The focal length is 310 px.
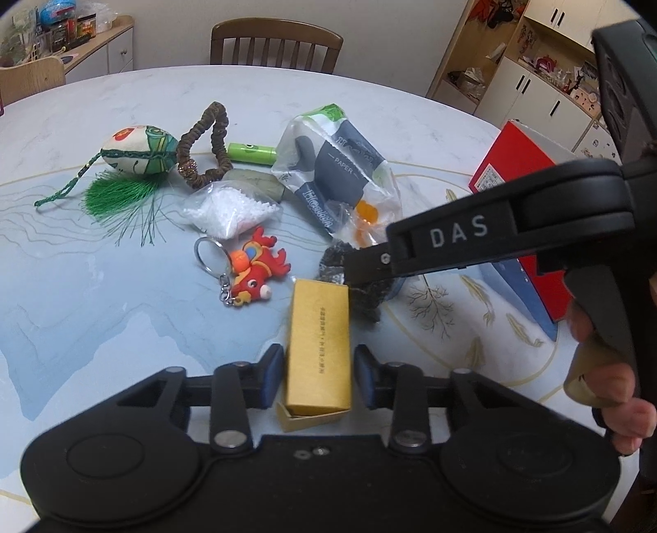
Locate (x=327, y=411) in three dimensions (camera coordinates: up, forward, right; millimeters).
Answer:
(-58, 127, 3)

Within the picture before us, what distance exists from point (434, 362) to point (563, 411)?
0.495ft

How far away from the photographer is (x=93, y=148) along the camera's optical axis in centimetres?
23.7

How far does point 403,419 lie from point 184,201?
0.22 meters

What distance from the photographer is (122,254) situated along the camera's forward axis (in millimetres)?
181

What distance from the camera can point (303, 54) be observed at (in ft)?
2.89

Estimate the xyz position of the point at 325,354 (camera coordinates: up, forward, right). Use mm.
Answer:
(-34, 138, 1)

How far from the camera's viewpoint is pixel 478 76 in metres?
2.07

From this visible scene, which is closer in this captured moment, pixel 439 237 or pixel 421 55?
pixel 439 237

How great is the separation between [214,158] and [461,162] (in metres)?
0.34

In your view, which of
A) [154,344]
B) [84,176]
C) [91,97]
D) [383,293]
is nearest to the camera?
[154,344]

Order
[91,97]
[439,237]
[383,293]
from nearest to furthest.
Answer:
1. [439,237]
2. [383,293]
3. [91,97]

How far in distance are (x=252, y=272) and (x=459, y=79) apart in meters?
3.12

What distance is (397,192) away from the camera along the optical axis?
0.20 m

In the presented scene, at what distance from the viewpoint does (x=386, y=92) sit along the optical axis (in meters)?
0.50

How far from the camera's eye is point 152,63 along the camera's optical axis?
0.78 meters

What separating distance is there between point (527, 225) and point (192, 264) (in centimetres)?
18.8

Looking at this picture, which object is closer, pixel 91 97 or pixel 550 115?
pixel 91 97

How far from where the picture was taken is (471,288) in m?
0.24

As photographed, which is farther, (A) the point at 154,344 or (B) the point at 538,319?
(B) the point at 538,319

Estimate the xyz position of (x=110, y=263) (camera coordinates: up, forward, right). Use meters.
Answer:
(0.012, 0.174, -0.145)

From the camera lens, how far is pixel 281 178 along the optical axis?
9.05 inches

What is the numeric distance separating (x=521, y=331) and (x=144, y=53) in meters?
1.29
